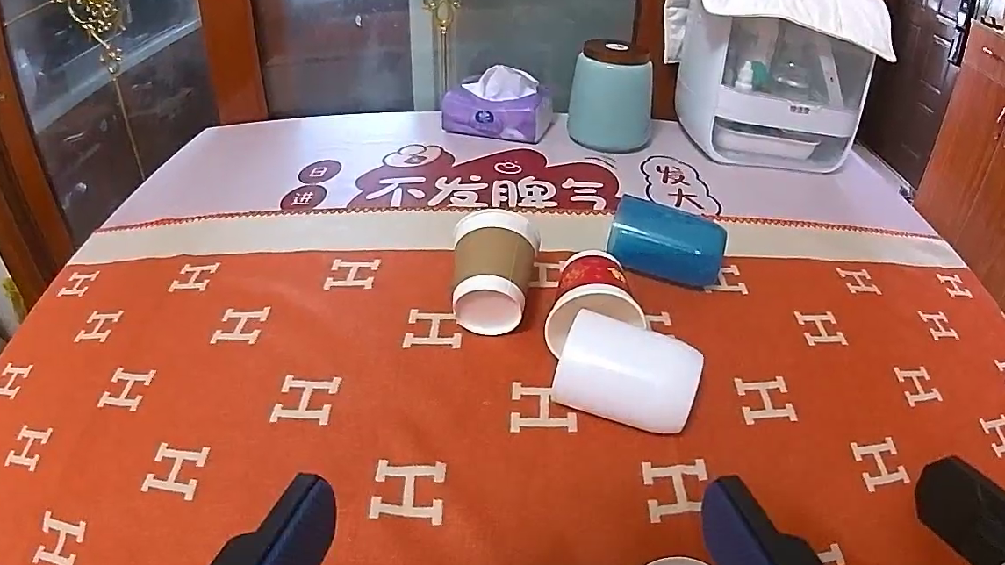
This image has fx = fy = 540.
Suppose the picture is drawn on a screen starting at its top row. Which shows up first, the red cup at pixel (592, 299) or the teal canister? the teal canister
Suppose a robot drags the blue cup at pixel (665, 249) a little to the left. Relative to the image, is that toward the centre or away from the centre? toward the centre
